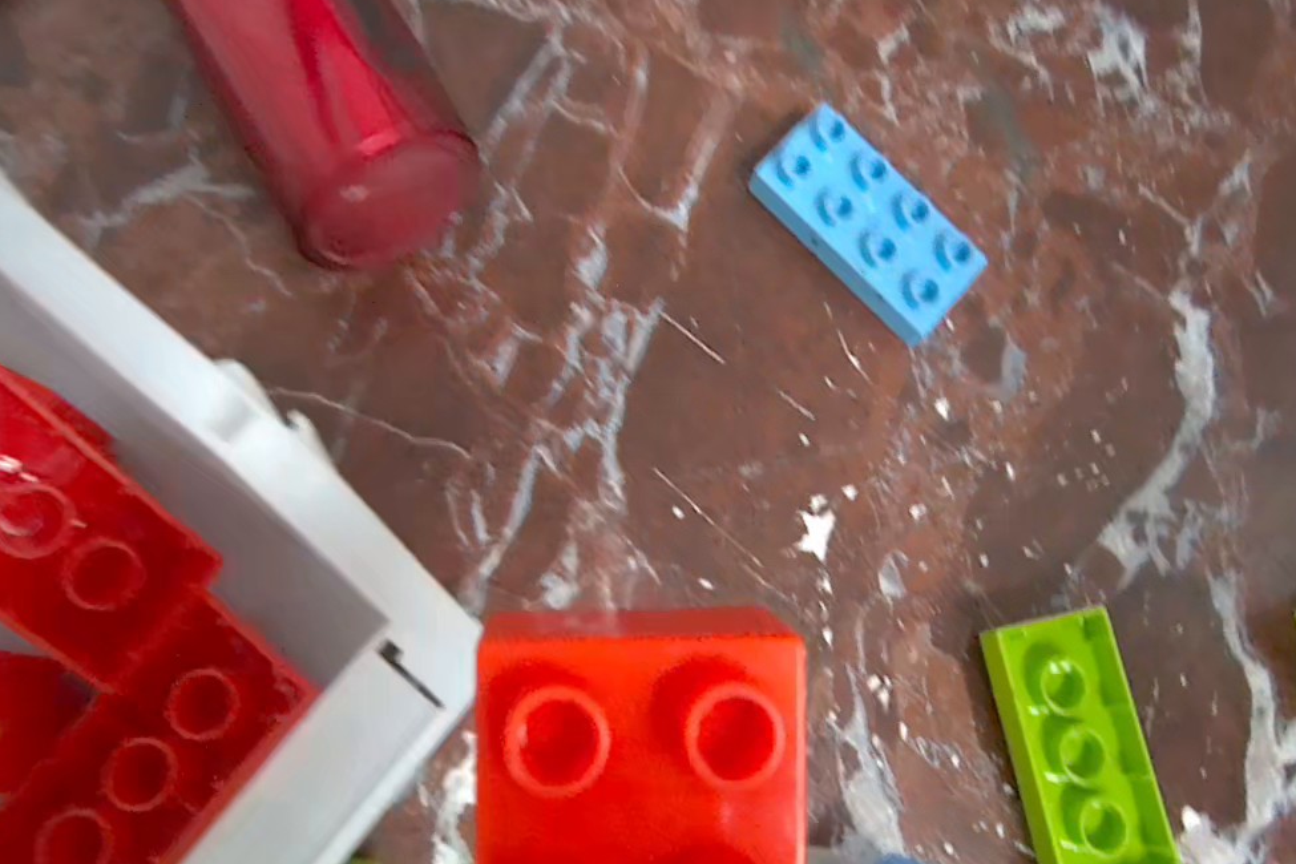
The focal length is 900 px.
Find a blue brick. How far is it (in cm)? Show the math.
Location: (830, 188)
Edge pixels: (784, 141), (953, 306)
Span in the image = sqrt((953 - 784)^2 + (306 - 141)^2) = 236 px
True span: about 6.3 cm
Depth = focal length * true span / span in the image = 900 * 6.3 / 236 = 24.0 cm
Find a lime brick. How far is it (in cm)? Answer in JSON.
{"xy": [1052, 663], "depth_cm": 22.6}
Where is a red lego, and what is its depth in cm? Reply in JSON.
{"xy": [644, 735], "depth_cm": 8.3}
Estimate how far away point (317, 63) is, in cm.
19.6
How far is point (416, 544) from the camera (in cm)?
22.0
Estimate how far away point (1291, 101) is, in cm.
30.0
